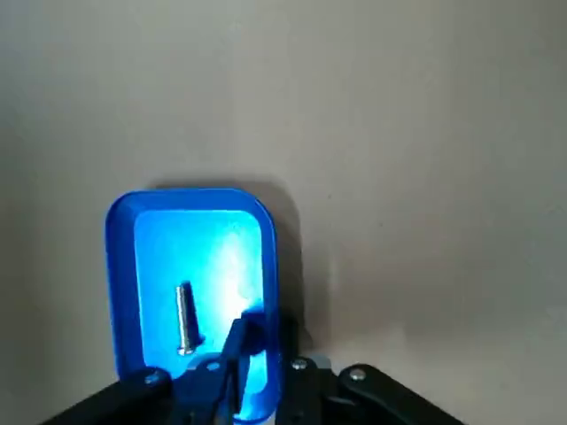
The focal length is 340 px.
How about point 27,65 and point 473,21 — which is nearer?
point 473,21

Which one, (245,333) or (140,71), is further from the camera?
(140,71)

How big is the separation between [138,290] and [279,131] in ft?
0.342

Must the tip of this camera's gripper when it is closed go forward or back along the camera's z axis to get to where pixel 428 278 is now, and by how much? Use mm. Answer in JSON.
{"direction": "back", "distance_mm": 20}

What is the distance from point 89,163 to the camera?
0.182 meters

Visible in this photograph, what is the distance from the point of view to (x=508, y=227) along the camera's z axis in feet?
0.409

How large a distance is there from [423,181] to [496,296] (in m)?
0.051

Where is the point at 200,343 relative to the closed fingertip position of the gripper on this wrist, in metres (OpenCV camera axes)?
(-0.031, 0.007, 0.007)

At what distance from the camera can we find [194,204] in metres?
0.155

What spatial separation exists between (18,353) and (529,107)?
0.973ft

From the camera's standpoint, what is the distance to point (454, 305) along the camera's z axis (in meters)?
0.133

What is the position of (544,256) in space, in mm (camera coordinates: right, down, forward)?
(93, 15, 122)

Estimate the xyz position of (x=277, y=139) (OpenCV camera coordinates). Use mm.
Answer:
(-3, -32, 148)

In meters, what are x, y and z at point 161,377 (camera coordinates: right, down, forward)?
(-0.038, 0.051, 0.105)

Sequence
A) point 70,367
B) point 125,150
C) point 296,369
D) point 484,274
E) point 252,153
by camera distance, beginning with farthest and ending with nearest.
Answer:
1. point 70,367
2. point 125,150
3. point 252,153
4. point 484,274
5. point 296,369

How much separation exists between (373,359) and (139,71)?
6.77 inches

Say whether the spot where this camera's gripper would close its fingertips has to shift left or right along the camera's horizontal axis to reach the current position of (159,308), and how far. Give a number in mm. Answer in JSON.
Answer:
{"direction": "left", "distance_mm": 53}

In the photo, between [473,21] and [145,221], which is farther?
[145,221]

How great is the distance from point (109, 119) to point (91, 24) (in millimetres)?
48

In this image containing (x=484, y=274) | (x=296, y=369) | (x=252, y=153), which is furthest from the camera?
(x=252, y=153)

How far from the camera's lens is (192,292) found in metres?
0.163

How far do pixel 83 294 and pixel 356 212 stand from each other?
15.8cm

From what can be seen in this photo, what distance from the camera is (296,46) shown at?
0.142 metres

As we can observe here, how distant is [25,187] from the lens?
0.648 feet

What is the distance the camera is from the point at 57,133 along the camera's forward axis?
0.186 meters

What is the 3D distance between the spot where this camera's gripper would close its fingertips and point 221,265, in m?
0.037

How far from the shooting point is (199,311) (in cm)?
16.3
